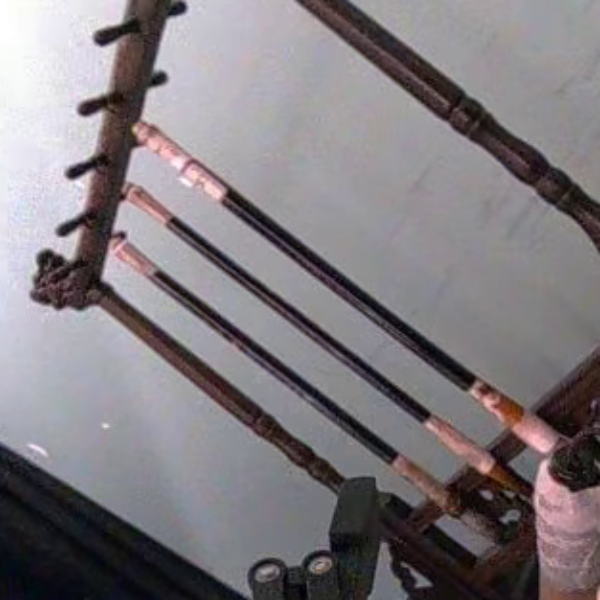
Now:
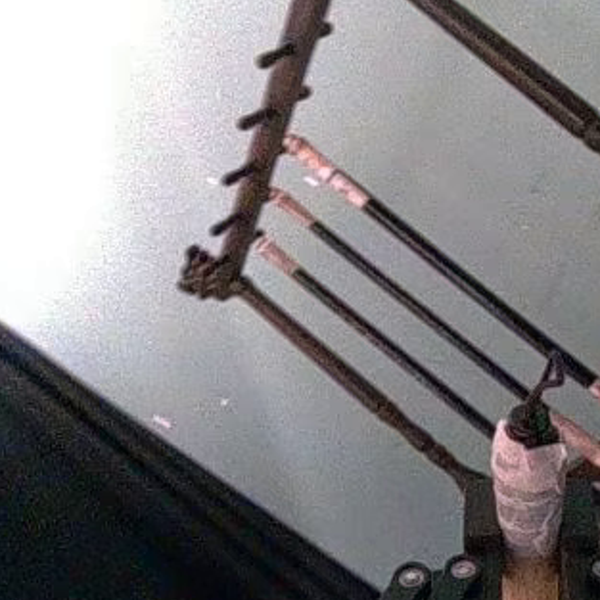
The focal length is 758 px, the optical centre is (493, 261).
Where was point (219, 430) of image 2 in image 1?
[100, 455]
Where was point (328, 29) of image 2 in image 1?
[182, 7]
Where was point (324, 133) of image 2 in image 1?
[189, 124]
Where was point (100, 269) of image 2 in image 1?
out of view
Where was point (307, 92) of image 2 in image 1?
[162, 78]
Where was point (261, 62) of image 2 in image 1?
[99, 38]
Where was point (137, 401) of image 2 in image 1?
[8, 428]
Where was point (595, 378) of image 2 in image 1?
[474, 380]
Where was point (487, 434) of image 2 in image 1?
[372, 447]
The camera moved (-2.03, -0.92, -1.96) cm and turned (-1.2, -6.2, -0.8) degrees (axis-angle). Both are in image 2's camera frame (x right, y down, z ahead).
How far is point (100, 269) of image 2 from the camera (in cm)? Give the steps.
In image 1: out of view, so can't triangulate
Depth ≈ 82.8 cm
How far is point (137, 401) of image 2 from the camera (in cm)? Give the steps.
In image 1: (8, 428)
Lens distortion: too large to triangulate
Depth ≈ 101.5 cm
